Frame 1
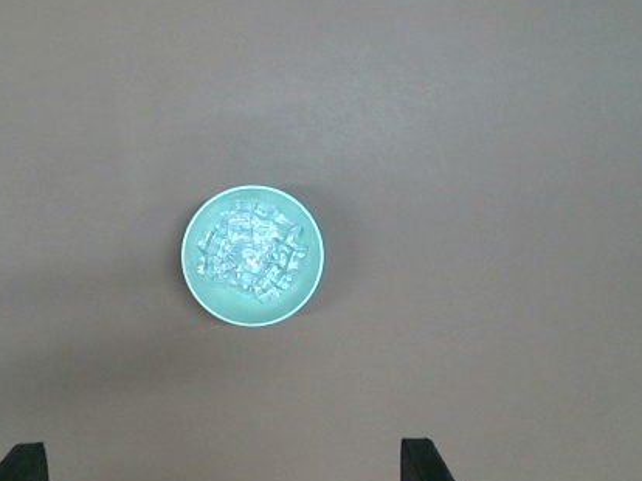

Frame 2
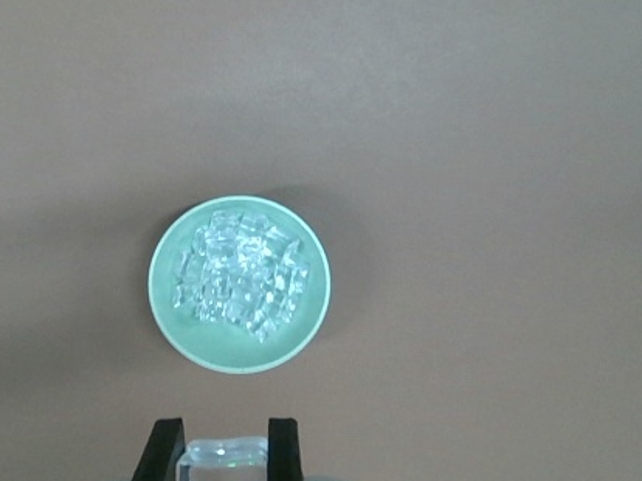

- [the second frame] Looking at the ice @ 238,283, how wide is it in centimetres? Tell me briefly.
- About 9.3 cm across.
